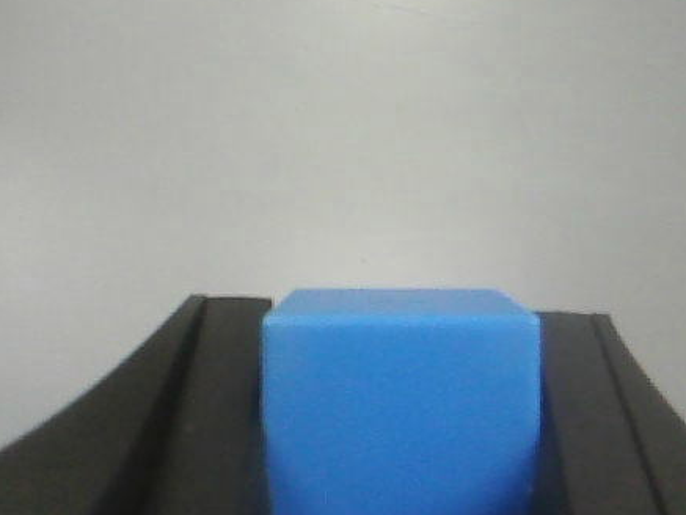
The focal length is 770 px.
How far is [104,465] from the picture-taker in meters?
0.077

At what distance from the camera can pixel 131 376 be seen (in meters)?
0.094

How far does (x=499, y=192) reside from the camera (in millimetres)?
1447

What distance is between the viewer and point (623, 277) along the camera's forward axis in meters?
1.364

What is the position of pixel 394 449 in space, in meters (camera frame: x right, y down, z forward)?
(0.006, 0.023, 0.094)

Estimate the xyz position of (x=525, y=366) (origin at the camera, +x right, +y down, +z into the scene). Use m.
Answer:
(0.021, 0.013, 0.092)

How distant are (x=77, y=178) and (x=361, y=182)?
0.478m

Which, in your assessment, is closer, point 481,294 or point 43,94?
point 481,294

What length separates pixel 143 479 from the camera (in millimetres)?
81

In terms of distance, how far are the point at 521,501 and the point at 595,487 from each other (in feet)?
0.056

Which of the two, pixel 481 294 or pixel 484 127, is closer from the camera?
pixel 481 294

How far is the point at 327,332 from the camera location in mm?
92

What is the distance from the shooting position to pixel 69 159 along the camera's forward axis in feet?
4.275

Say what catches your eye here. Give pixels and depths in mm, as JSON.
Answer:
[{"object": "sky-blue block", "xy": [399, 440], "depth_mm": 94}]

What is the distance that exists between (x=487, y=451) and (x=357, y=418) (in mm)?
16

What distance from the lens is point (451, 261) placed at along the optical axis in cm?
132.2

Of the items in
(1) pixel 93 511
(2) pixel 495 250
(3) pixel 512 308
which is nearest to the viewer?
(1) pixel 93 511

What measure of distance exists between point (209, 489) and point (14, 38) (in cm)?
154.9
